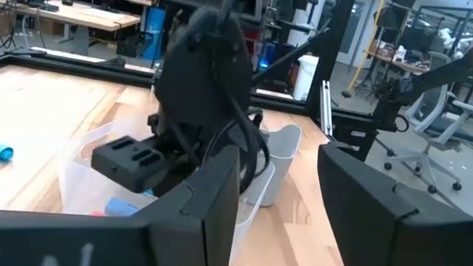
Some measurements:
Operator: How far are the pincers' tips from the blue marker at (3, 155)? (in cm) Roughly is fine.
Robot: 40 centimeters
